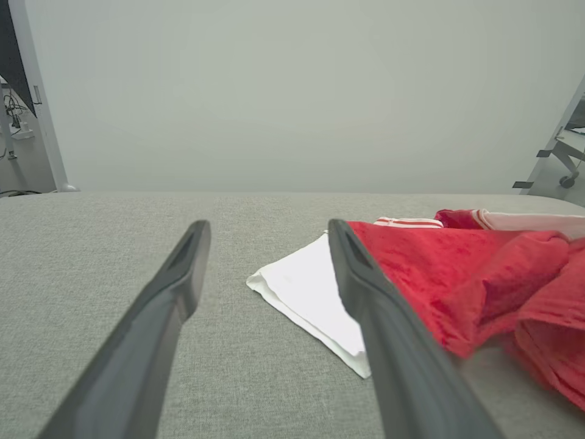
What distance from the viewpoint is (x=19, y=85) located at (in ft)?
3.07

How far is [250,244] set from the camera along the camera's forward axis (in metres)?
0.33

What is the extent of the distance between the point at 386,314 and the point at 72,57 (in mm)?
679

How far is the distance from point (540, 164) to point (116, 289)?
1.03 m

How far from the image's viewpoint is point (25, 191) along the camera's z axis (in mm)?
929

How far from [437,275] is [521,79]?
681 mm

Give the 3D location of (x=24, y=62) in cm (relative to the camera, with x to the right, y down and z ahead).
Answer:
(-50.1, -29.5, 47.8)

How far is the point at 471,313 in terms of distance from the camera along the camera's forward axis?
9.26 inches

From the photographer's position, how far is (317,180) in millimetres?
739

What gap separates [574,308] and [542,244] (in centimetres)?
5.5

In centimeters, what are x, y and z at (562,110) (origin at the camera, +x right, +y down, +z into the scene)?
(65.6, -26.6, 77.0)

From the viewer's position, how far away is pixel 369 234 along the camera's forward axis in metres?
0.32

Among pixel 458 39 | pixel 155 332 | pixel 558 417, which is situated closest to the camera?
pixel 155 332

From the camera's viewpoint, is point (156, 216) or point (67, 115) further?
point (67, 115)

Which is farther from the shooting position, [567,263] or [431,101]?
[431,101]

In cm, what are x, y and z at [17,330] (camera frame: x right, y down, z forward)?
(-21.1, 8.7, 20.2)

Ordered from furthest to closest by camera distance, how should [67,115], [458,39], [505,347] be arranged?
[458,39] → [67,115] → [505,347]

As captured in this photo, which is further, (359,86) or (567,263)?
(359,86)

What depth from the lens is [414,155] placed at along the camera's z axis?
0.76m

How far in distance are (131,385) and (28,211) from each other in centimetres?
41.8

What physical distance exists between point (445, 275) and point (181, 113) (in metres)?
0.55

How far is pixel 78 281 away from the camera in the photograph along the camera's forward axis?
250mm

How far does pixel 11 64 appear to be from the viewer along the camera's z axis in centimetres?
88.5
